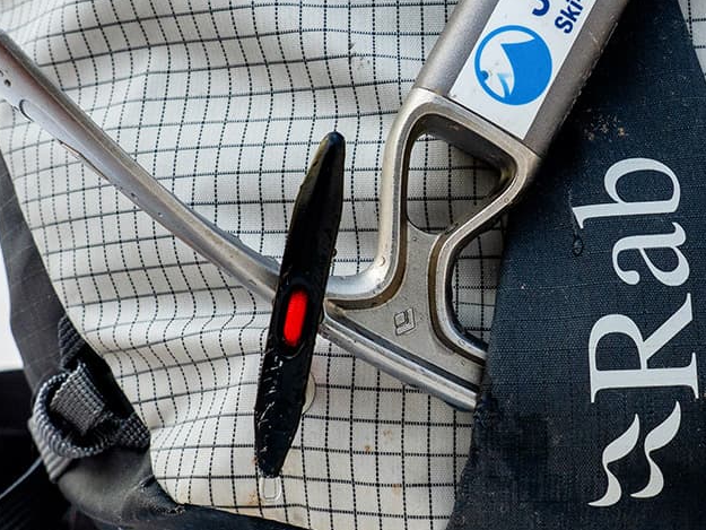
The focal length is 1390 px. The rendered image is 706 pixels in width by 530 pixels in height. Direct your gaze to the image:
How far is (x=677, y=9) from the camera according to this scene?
0.41 metres

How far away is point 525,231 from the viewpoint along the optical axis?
396 millimetres

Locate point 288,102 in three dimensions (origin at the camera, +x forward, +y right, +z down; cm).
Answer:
(43, -2, -5)

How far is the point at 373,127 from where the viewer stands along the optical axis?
1.38ft

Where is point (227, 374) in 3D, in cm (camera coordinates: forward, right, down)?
(42, -4, 3)

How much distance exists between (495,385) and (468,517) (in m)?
0.04

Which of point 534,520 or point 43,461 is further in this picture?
point 43,461

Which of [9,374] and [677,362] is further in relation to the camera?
[9,374]

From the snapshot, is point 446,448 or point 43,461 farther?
point 43,461

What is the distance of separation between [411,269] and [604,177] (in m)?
0.06

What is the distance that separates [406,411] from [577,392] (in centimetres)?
5

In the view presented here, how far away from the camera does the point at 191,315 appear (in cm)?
44

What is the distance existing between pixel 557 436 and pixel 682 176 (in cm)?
8

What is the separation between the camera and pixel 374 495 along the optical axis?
407mm

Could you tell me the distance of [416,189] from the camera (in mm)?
410

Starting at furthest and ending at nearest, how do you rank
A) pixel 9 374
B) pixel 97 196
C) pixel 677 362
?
1. pixel 9 374
2. pixel 97 196
3. pixel 677 362

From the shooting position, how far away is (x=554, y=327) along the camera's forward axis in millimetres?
385

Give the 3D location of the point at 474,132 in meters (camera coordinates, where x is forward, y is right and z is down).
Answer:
(0.39, 0.03, -0.04)

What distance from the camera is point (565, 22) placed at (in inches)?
15.4

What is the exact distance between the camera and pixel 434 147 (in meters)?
0.41

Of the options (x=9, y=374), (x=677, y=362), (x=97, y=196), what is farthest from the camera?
(x=9, y=374)

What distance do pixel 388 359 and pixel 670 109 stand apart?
0.36 feet
